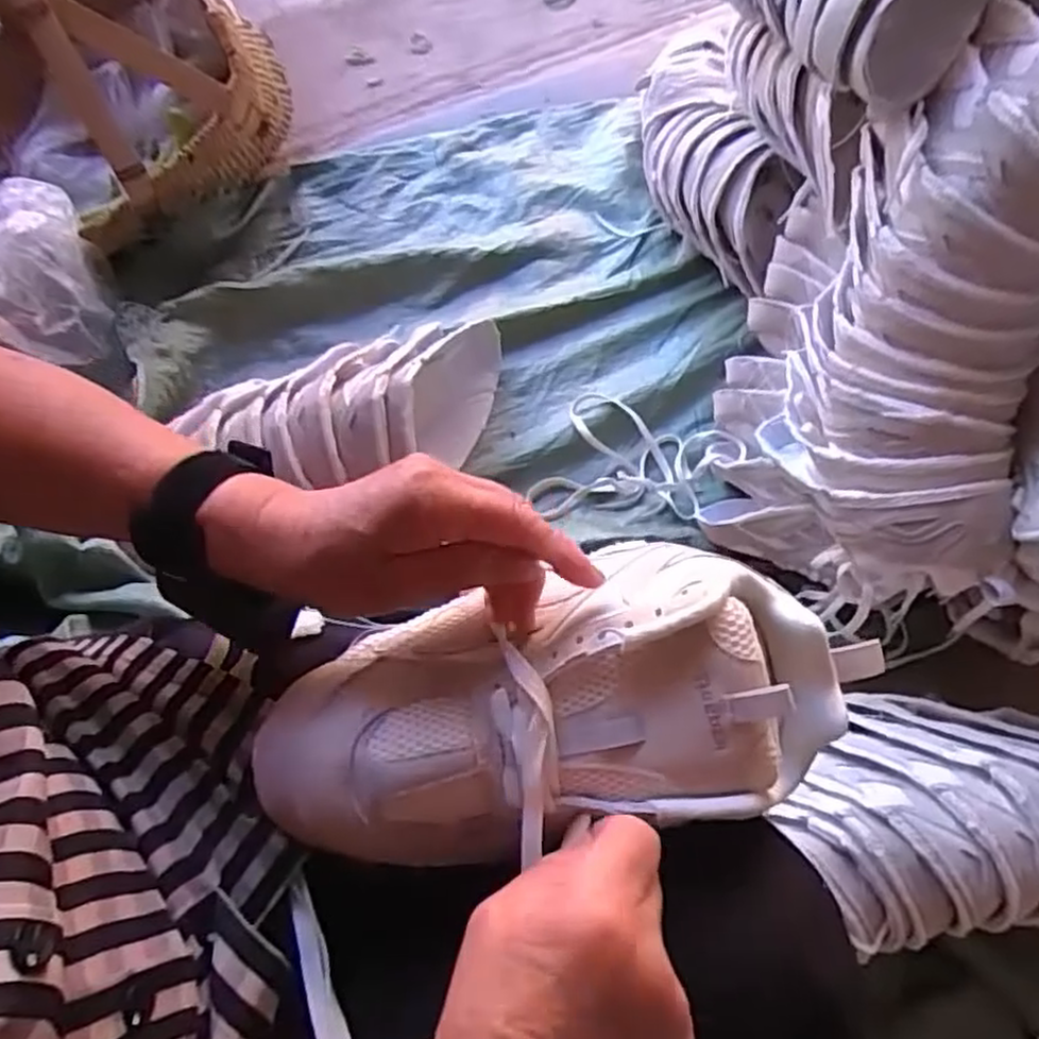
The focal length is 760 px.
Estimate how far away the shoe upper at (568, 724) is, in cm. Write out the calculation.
Edges: (254, 786), (881, 646)
Physical size ≈ 28.6 cm
Size in pixels = √((881 − 254)² + (786 − 646)²) = 642 px
Distance = focal length × physical size / size in pixels = 760 × 28.6 / 642 = 33.9 cm
